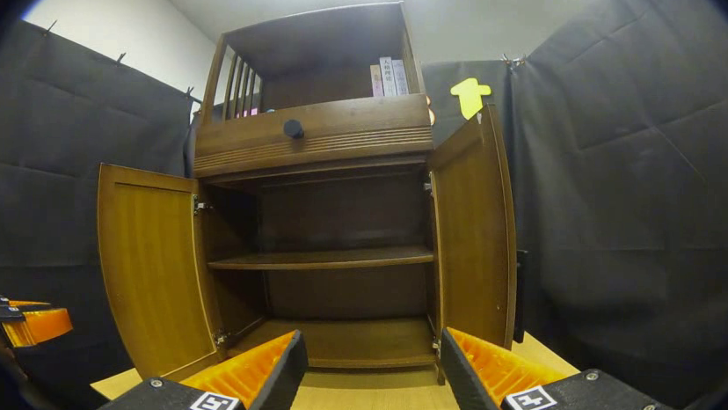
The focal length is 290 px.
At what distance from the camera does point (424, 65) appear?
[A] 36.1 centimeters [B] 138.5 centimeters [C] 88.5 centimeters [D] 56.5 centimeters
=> [B]
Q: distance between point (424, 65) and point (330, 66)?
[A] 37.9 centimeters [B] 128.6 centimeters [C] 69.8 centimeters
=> [C]
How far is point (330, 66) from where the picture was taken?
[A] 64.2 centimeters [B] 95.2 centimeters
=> [B]
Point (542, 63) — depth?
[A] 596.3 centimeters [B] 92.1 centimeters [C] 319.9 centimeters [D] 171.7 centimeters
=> [B]
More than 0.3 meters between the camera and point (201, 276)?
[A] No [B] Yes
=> [B]
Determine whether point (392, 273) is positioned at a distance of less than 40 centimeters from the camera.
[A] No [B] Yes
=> [A]
